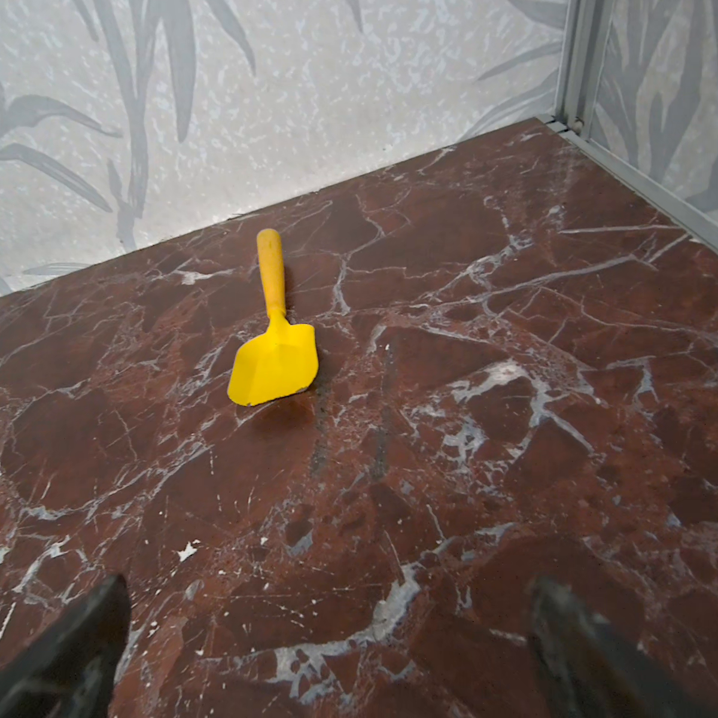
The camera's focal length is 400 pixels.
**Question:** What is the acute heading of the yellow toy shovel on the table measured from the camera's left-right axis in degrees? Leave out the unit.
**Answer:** 87

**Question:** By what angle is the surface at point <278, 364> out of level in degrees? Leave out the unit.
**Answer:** 11

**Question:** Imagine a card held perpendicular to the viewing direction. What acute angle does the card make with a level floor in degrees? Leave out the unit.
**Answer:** 42

